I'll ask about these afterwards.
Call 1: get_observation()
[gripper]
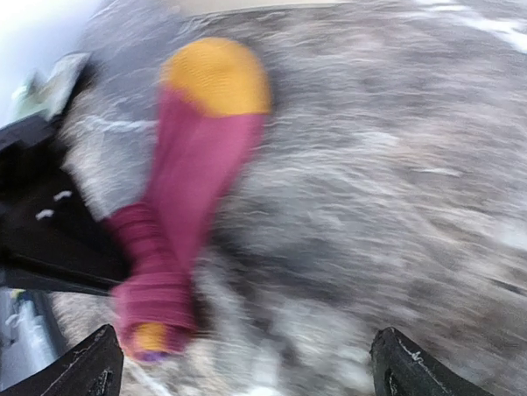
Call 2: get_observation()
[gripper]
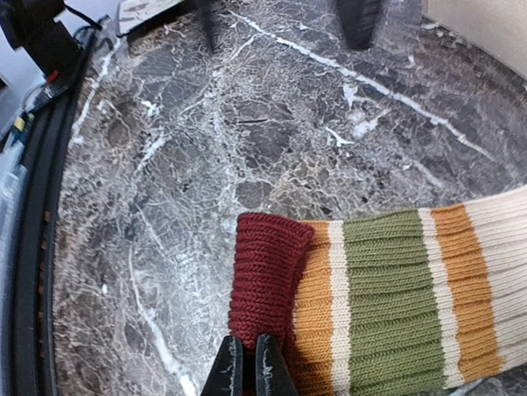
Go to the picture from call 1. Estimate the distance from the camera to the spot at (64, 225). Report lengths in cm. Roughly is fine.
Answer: 13 cm
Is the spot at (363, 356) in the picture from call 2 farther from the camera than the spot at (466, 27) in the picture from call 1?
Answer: No
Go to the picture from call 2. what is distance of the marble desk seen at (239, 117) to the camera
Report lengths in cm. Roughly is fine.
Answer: 17 cm
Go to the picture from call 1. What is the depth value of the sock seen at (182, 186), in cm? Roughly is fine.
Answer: 17 cm
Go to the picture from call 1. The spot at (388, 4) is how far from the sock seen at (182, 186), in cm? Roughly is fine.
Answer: 16 cm
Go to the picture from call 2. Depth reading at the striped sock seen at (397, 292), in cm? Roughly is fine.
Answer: 9 cm
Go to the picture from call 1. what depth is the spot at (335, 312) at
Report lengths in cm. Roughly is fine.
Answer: 11 cm
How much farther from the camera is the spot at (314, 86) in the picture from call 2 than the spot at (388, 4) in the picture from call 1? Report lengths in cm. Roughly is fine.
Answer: 4 cm
